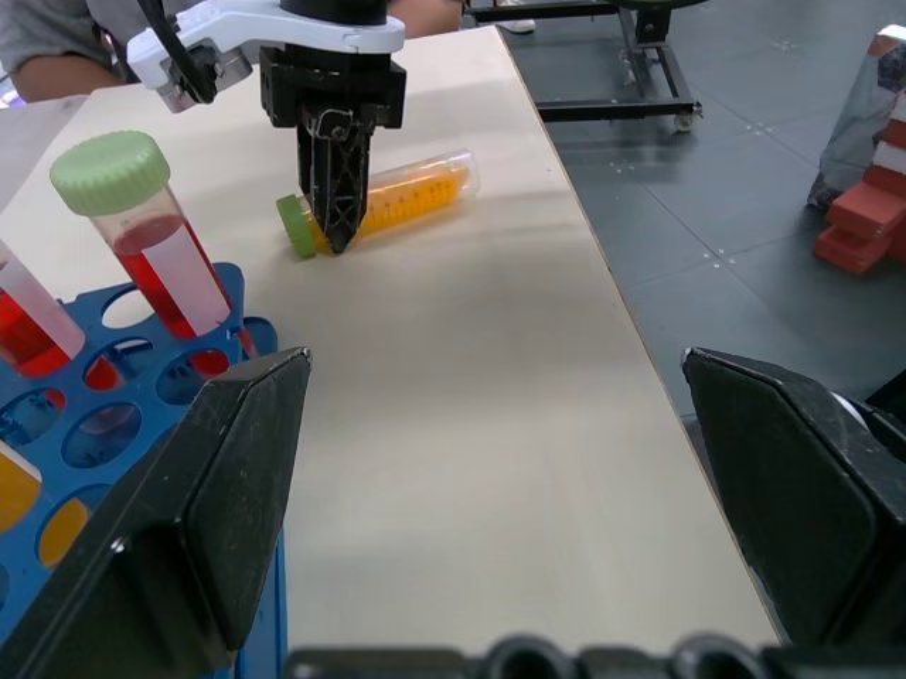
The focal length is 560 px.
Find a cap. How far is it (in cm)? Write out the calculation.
Pixel: (115, 170)
Edges: (64, 199), (158, 146)
Apparent span = √((158 - 64)² + (199 - 146)²) = 108 px
True span ≈ 3.4 cm
Depth = focal length · true span / apparent span = 560 · 3.4 / 108 = 17.6 cm
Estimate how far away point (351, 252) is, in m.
0.326
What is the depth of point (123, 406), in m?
0.216
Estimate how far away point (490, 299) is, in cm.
29.0
